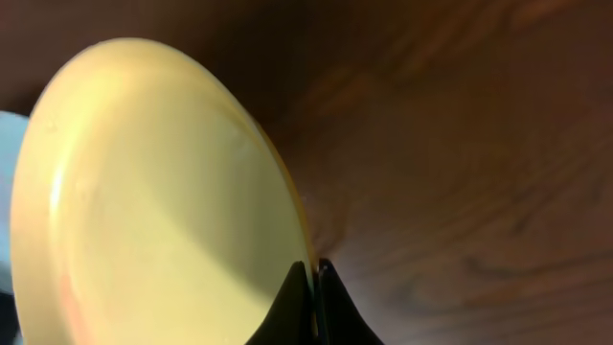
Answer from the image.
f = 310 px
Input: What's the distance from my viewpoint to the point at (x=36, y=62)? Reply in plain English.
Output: Looks like 34.8 cm.
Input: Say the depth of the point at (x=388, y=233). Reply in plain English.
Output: Roughly 30.3 cm.
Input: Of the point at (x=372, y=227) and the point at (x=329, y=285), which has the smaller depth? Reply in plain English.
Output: The point at (x=329, y=285) is nearer.
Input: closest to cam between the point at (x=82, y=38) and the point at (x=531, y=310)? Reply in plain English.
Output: The nearer one is the point at (x=531, y=310).
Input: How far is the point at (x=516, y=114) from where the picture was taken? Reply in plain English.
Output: Estimated at 28.9 cm.
